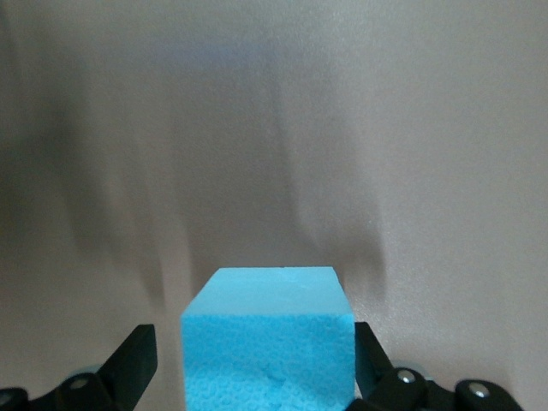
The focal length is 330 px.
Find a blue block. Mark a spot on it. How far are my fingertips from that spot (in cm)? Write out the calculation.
Where the fingertips would meet: pixel (254, 327), depth ≈ 16.4 cm
Blue block: pixel (267, 336), depth ≈ 11.1 cm
Forward = object depth - fingertip depth = 11.1 - 16.4 = -5.3 cm
Right of the fingertips ≈ 0.8 cm
Down from the fingertips ≈ -1.6 cm
Distance = sqrt(forward^2 + right^2 + down^2) = sqrt((-5.3)^2 + 0.8^2 + (-1.6)^2) = 5.6 cm
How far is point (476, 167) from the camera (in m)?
0.162
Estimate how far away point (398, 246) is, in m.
0.167
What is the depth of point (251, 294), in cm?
13.3
